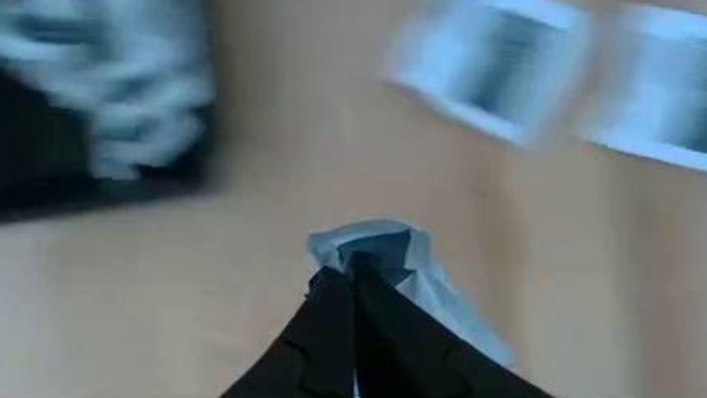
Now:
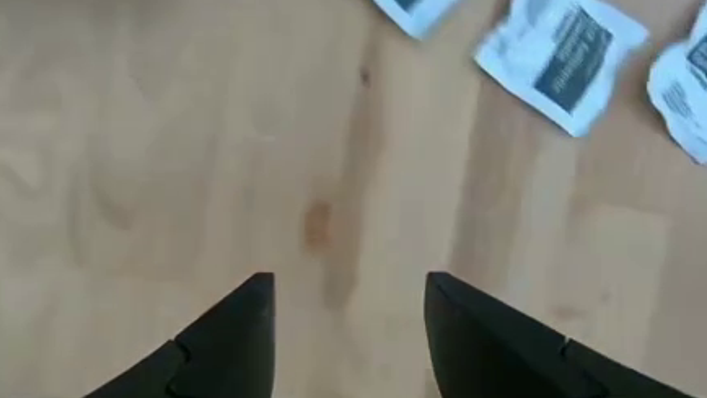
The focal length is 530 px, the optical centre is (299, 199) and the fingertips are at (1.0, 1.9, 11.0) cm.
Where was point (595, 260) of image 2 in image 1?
out of view
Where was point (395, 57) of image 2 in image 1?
[506, 166]
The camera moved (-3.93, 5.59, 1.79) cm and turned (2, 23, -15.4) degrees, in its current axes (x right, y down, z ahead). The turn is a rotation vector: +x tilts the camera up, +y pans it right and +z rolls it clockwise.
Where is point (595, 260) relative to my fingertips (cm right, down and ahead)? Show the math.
Match in image 1: out of view, so can't triangulate
Depth by eye: about 20.9 cm
Right of the camera = (x - centre x) * depth / focal length = (595 - 299) * 20.9 / 530 = 11.7 cm
Down from the camera = (y - centre y) * depth / focal length = (260 - 199) * 20.9 / 530 = 2.4 cm
Offset = (right, down, depth) - fingertips = (11.7, 2.4, 20.9) - (1.0, 1.9, 11.0) = (10.7, 0.5, 9.9) cm
Between the fingers? no
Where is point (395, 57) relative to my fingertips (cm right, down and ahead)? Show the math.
Match in image 1: (506, 166)
Lens distortion: small
Without the rotation = (506, 166) rotated by (-2, -23, 15.4) degrees = (285, 211)
Disparity in y = 211 - 57 = 154 px
Pixels from centre = 211 - 199 = 12 px
Depth = (focal length * move down - pixels from centre * move ahead) / disparity = (530 * 5.59 - 12 * 1.79) / 154 = (2962.7 - 21.48) / 154 = 2941.22 / 154 = 19.1 cm
Right of the camera = (x - centre x) * depth / focal length = (395 - 299) * 19.1 / 530 = 3.5 cm
Down from the camera = (y - centre y) * depth / focal length = (57 - 199) * 19.1 / 530 = -5.1 cm
Offset = (right, down, depth) - fingertips = (3.5, -5.1, 19.1) - (1.0, 1.9, 11.0) = (2.5, -7.0, 8.1) cm
Between the fingers? no
